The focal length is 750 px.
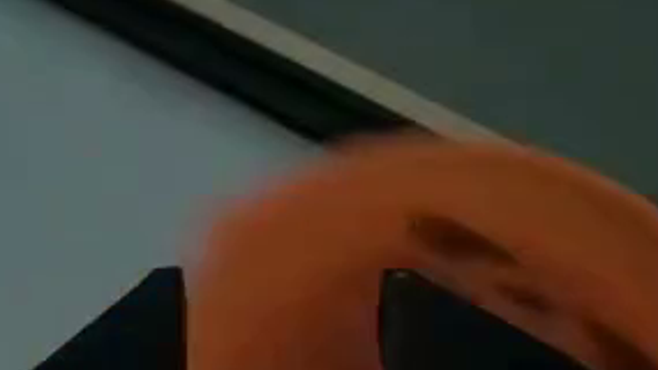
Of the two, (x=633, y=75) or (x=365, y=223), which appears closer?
(x=365, y=223)

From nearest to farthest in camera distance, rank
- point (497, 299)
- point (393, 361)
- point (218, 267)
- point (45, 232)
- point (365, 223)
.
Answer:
1. point (393, 361)
2. point (218, 267)
3. point (365, 223)
4. point (497, 299)
5. point (45, 232)

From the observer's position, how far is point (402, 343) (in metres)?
0.097

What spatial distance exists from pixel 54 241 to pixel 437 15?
1.089 meters

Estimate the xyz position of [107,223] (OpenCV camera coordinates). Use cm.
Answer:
(-8.9, 1.5, 29.2)

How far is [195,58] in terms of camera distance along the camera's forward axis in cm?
30.8

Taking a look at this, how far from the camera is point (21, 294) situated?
11.02 inches

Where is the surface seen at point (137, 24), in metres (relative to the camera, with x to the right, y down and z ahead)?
(-0.082, -0.068, 0.311)

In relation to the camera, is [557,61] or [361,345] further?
[557,61]

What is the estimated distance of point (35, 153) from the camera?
300 millimetres

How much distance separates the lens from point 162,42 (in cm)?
31.0

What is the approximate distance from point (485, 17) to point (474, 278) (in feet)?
3.693

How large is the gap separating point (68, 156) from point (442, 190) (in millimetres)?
166

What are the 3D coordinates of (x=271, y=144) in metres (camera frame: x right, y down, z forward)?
(-0.024, -0.017, 0.309)

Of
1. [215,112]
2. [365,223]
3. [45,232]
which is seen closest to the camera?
[365,223]

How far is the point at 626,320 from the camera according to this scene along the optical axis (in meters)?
0.207

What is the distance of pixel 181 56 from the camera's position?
31.0cm

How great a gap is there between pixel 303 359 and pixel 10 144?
16.5 cm

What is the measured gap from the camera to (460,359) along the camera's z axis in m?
0.082

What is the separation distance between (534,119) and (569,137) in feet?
0.192

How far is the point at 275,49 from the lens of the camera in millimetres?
303

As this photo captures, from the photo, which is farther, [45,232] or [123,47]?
[123,47]

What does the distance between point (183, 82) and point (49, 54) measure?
0.203 feet
